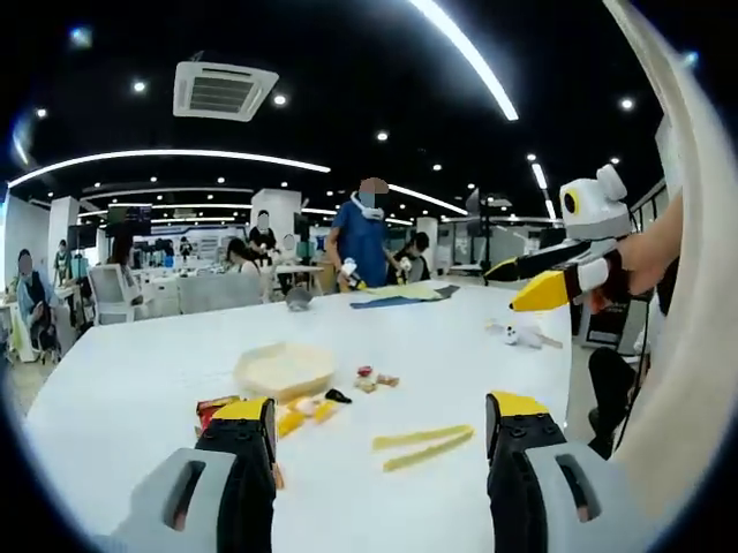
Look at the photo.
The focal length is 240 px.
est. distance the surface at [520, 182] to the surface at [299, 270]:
4.68 m
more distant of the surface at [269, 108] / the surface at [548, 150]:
the surface at [548, 150]
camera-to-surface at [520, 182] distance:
4.22 m
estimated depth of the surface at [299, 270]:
3.19 m
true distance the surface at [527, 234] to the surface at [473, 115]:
3.76 m
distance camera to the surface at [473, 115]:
2.44 m
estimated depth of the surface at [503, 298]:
1.27 m
